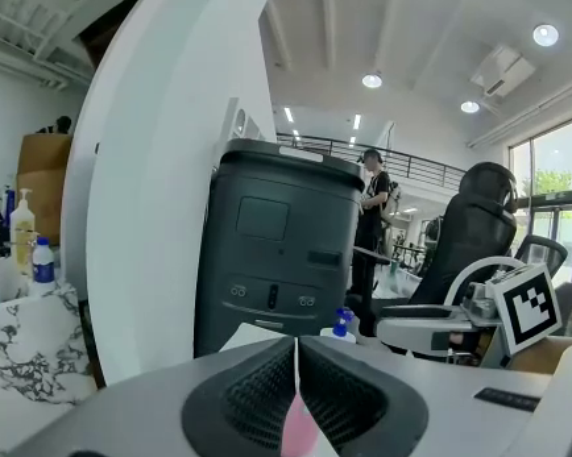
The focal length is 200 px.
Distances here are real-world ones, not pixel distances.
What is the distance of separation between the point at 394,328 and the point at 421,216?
729.2cm

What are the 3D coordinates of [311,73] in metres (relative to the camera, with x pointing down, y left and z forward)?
(-4.732, -0.738, 5.186)

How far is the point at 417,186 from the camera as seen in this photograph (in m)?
5.776

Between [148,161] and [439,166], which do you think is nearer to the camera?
[148,161]

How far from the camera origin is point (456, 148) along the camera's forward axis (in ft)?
17.414

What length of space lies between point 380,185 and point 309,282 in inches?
67.37

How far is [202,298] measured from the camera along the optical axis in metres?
0.630

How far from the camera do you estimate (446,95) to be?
4.395 meters

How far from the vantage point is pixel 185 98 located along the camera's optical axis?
0.381m

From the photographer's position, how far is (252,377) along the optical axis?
0.211ft

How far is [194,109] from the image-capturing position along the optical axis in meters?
0.422

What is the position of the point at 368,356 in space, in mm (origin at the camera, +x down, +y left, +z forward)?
(55, -36, 72)

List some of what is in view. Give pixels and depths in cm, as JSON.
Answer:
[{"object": "pink spray bottle", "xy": [298, 426], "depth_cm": 22.8}]

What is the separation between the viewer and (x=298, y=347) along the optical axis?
0.094 meters

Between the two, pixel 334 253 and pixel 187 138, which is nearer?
pixel 187 138

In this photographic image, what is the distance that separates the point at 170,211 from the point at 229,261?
25.8 centimetres

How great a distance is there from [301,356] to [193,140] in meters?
0.516

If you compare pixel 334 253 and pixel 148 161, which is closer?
pixel 148 161
